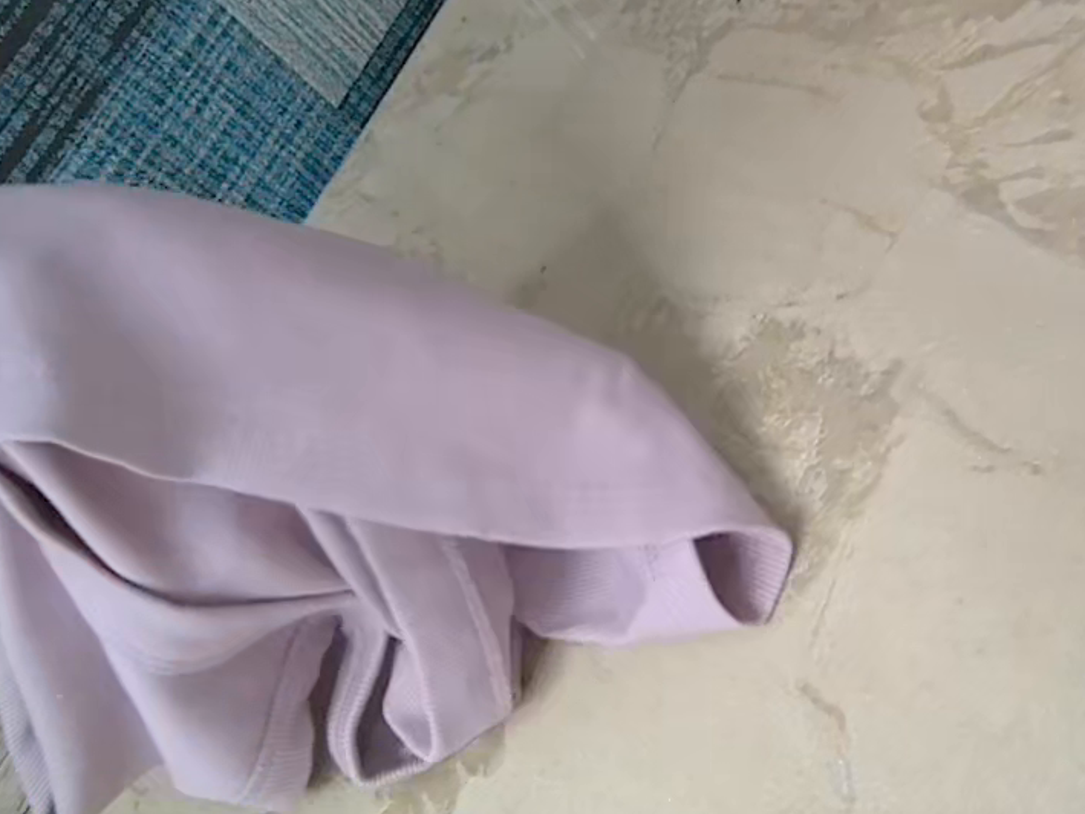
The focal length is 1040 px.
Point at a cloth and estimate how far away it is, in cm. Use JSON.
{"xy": [277, 468], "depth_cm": 25.3}
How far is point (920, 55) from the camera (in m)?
0.371
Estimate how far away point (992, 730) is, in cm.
24.7
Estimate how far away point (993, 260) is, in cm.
31.2
